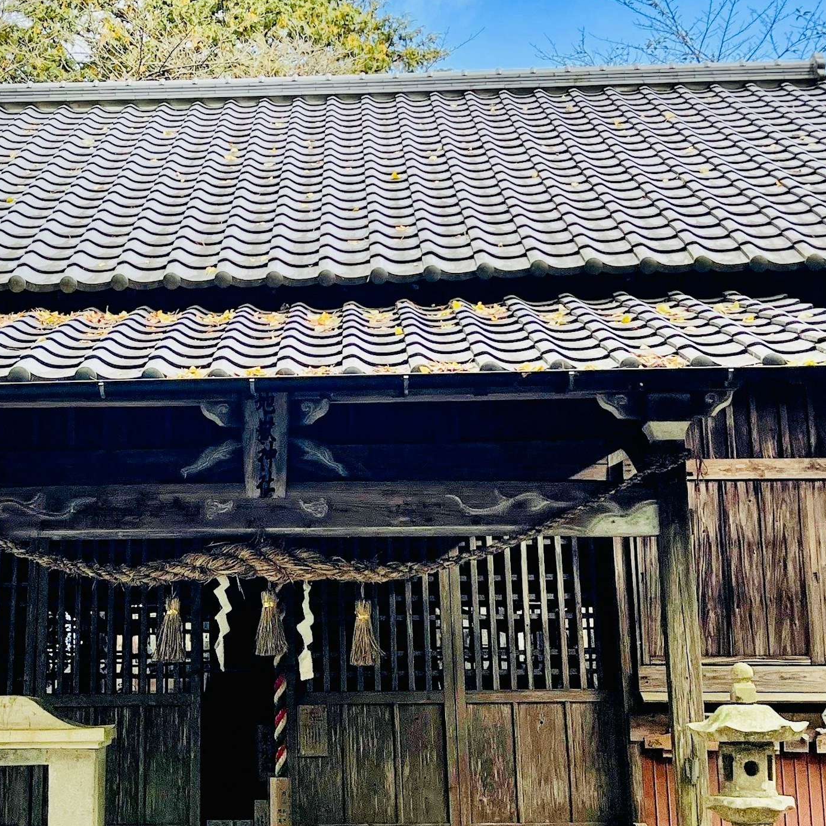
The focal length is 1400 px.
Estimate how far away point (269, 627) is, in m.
7.023
